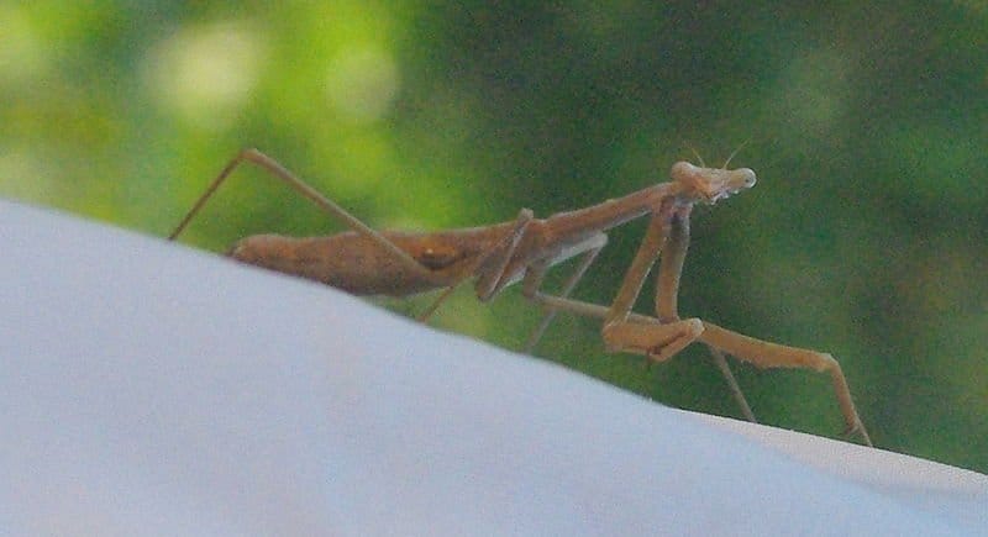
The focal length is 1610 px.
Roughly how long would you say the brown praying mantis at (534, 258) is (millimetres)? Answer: 75 millimeters.
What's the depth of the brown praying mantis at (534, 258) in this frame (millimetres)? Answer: 183 millimeters.
